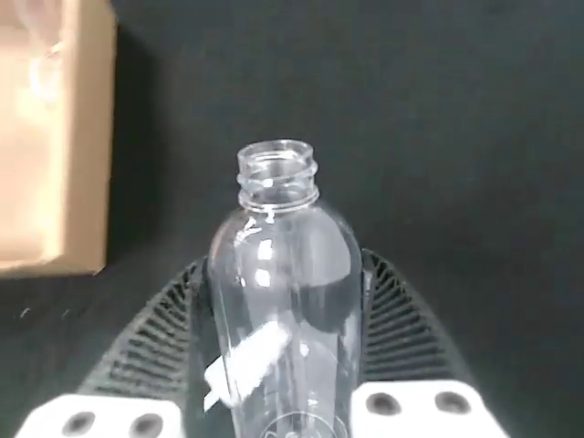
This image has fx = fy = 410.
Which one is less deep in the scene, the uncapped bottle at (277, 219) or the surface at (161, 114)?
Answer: the uncapped bottle at (277, 219)
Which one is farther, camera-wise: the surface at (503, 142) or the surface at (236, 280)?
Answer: the surface at (503, 142)
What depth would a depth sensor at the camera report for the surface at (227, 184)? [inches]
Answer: 9.2 inches
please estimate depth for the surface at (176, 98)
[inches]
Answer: 9.7 inches
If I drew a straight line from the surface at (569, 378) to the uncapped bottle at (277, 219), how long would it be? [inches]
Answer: 8.0 inches
